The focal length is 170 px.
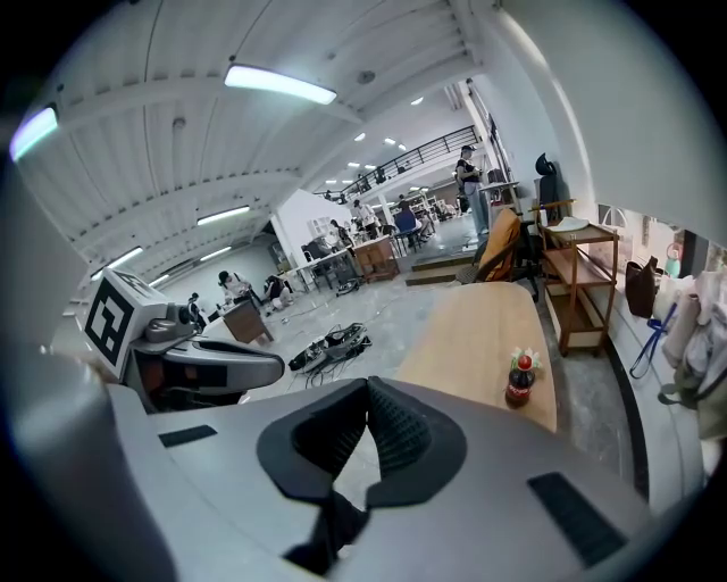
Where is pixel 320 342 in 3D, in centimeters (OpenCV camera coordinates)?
(-48.4, 50.7, 174.3)

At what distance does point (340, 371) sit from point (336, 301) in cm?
184.6

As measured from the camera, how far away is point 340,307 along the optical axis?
285.8cm

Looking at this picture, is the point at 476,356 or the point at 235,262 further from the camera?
the point at 235,262

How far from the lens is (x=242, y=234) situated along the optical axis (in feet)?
15.56

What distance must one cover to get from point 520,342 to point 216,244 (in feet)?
22.55

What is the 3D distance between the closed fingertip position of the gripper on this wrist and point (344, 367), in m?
1.49

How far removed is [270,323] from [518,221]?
14.152ft

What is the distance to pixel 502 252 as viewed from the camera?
886 millimetres

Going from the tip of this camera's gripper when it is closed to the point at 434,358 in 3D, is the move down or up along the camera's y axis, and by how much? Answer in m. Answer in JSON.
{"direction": "down", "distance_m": 0.189}

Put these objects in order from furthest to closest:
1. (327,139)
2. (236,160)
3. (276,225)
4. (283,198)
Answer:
(276,225)
(283,198)
(327,139)
(236,160)

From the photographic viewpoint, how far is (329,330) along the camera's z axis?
223.7 centimetres

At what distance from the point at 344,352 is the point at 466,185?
3.23 m

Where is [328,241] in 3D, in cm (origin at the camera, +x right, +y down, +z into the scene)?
(-111.6, -155.1, 485.7)

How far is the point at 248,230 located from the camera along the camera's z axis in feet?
15.58

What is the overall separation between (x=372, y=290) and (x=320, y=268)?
6.864ft

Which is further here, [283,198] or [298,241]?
[298,241]

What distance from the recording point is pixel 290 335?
100.14 inches

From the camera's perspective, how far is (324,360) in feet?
5.24

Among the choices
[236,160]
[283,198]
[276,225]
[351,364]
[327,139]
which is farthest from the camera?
[276,225]

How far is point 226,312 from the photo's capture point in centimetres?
219.4

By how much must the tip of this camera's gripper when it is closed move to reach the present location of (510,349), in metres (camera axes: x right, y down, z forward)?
(0.501, 0.136, 0.372)

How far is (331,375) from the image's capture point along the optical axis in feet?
4.66

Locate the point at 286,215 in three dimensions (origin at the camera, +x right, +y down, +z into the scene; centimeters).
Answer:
(-232.8, -230.0, 449.0)

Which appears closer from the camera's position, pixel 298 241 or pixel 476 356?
pixel 476 356

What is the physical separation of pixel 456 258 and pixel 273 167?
3.77m

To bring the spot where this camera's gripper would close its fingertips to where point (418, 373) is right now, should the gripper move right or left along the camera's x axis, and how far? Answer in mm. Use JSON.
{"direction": "right", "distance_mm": 192}
